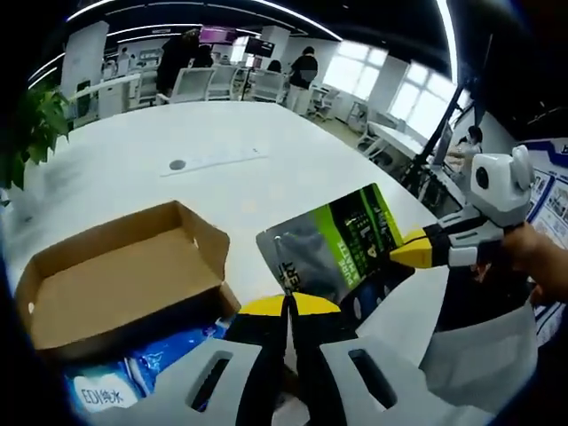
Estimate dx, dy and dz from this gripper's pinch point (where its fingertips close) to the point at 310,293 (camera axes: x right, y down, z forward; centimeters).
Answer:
(1.7, 1.0, 0.5)

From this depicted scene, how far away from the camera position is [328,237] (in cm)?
14.8

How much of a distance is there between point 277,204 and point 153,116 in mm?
641

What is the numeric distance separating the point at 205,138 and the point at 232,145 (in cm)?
8.8

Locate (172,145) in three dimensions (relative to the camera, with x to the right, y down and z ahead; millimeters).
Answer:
(-312, -172, 404)

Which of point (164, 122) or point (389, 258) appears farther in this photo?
point (164, 122)

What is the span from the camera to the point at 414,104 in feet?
10.784

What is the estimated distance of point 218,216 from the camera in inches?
11.59

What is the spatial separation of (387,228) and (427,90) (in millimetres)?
5109

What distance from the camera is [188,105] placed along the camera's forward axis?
0.671 m

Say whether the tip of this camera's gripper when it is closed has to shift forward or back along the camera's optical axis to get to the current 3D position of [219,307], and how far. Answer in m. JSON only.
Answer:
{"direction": "forward", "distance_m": 0.019}

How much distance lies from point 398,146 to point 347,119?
3.270 m

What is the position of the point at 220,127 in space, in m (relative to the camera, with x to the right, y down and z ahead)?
(-0.233, -0.278, 0.550)

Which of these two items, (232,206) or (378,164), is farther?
(378,164)

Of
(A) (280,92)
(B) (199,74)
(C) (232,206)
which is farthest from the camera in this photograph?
(A) (280,92)

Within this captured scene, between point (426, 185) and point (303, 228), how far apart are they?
1.966m

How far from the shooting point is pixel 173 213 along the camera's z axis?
8.84 inches

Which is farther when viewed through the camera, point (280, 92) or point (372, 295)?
point (280, 92)

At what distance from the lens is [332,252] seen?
146 millimetres

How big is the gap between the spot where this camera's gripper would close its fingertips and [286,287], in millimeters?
3

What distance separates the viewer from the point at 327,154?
615mm

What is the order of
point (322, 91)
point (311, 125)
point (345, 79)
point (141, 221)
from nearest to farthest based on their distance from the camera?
point (141, 221) < point (311, 125) < point (322, 91) < point (345, 79)

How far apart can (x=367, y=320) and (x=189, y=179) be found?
1.326 ft

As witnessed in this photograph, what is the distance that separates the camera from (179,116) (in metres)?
0.555

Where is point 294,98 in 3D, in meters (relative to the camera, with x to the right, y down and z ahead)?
(0.068, -2.147, 3.109)

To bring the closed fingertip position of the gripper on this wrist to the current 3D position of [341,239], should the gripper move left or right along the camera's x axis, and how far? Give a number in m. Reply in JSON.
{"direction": "right", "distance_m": 0.045}

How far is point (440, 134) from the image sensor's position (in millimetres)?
642
